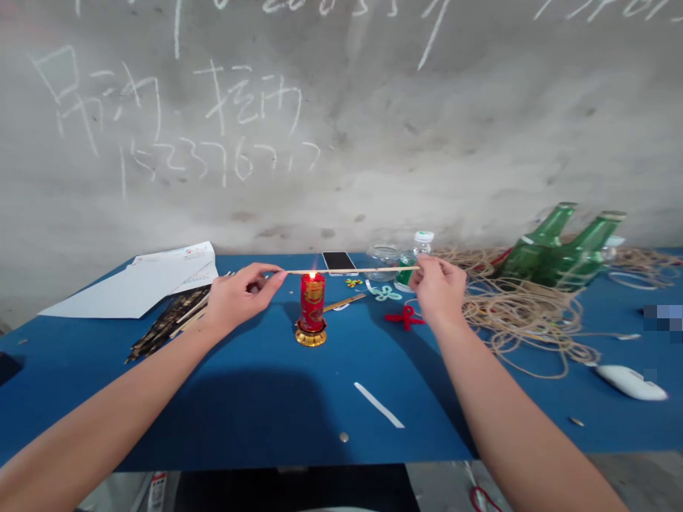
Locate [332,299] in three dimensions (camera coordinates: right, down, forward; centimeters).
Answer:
(-2.3, 13.2, 53.3)

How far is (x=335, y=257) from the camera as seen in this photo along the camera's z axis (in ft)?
2.410

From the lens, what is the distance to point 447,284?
0.330 metres

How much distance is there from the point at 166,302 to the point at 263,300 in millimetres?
298

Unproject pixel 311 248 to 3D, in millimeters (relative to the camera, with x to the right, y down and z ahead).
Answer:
(-106, -34, 795)

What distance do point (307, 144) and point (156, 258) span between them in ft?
2.041

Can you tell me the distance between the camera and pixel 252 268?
282mm

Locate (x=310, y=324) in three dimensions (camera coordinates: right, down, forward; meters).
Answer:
(-0.050, 0.144, 0.367)

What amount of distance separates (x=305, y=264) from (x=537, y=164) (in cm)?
73.3

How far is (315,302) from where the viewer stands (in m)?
0.340

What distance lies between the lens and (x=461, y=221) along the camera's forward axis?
82.9cm

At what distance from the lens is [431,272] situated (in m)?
0.333

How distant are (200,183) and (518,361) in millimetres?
840

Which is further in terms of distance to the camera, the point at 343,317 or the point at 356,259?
the point at 356,259

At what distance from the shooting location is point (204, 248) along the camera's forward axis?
0.691 meters

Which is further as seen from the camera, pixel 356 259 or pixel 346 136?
pixel 356 259

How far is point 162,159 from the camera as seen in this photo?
0.531m

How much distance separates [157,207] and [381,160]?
0.666 m

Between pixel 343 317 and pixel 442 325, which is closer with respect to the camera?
pixel 442 325

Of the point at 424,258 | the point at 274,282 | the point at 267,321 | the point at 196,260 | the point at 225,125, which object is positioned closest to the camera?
the point at 274,282

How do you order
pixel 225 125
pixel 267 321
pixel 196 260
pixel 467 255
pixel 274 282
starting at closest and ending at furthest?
pixel 274 282
pixel 267 321
pixel 225 125
pixel 196 260
pixel 467 255

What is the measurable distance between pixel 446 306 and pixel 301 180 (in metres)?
0.541

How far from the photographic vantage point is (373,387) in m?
0.336
